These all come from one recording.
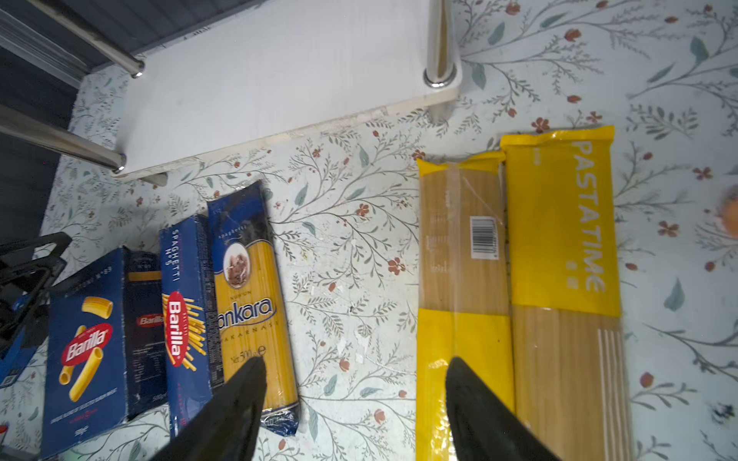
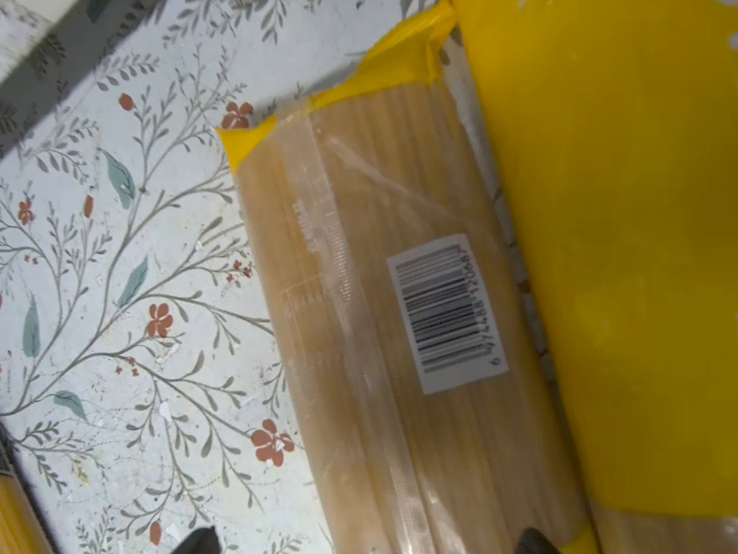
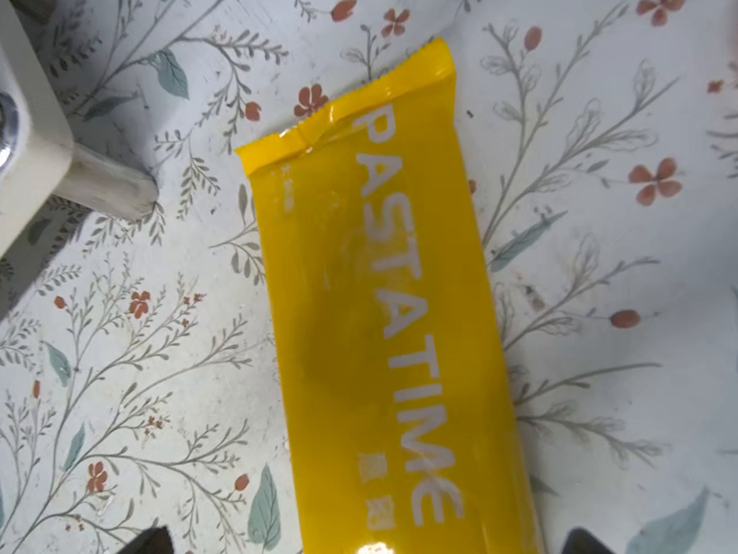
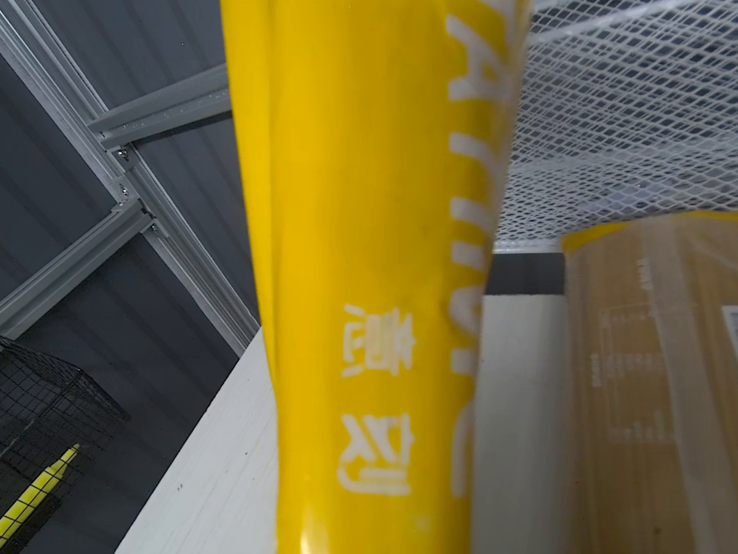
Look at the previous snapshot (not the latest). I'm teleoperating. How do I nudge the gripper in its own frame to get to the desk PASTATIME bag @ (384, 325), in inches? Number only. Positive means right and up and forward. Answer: [0.3, 1.3, 1.9]
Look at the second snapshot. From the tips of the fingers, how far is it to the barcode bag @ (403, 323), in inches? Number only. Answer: 2.2
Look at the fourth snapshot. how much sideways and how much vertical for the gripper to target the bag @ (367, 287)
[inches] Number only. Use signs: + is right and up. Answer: [0.0, 2.7]
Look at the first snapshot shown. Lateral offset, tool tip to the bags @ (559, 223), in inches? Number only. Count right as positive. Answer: 7.0
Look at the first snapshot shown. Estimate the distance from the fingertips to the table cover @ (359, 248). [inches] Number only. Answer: 8.4
